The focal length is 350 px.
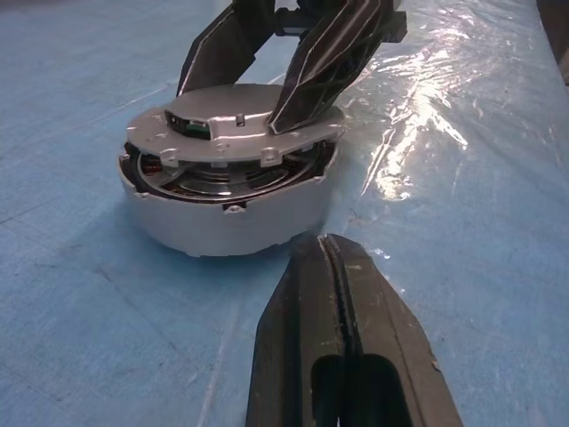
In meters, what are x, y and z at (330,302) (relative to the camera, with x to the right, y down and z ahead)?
(0.009, 0.017, 0.067)

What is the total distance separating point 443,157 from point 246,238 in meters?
0.155

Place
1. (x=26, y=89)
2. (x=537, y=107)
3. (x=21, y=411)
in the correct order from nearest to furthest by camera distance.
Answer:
(x=21, y=411)
(x=26, y=89)
(x=537, y=107)

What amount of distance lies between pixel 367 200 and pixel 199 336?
0.109 metres

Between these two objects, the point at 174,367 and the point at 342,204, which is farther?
the point at 342,204

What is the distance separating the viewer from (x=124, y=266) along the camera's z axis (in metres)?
0.144

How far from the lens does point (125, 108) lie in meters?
0.241

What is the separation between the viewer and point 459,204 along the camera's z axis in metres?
0.189

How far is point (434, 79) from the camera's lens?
0.318m

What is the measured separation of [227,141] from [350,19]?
6.6 centimetres

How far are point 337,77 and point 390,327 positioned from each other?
102 millimetres

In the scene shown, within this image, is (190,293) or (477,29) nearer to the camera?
(190,293)

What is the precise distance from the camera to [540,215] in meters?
0.186

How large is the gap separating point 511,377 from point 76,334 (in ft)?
0.500

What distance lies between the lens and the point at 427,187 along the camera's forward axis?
0.198m

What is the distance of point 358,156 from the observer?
218mm

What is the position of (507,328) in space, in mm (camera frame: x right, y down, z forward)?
(86, 44, 134)

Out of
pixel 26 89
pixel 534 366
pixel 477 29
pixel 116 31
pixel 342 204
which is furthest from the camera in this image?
pixel 477 29

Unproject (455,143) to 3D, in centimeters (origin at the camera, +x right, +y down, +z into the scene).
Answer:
(11.5, -4.9, 23.6)

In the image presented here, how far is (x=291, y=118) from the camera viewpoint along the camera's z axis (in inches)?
5.15

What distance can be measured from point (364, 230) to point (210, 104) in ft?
0.297

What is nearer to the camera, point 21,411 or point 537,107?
point 21,411

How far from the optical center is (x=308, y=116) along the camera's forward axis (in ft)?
0.445
